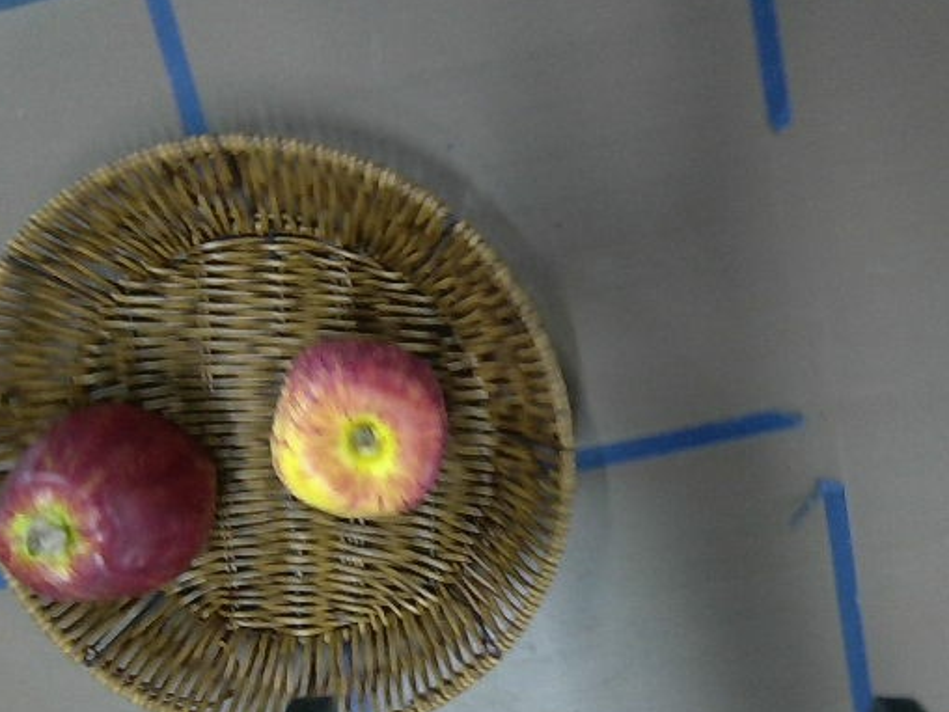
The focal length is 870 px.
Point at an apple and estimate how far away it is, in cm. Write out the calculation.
Position in the image: (360, 425)
Edges: (358, 340), (358, 517)
Size in pixels = 517 − 340 = 177 px
True size ≈ 6.8 cm
Distance from the camera = focal length × true size / size in pixels = 870 × 6.8 / 177 = 33.4 cm
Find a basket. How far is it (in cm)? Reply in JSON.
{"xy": [165, 287], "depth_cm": 37.4}
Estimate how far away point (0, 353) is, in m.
0.366
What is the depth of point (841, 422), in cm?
39.3
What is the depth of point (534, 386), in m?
0.365
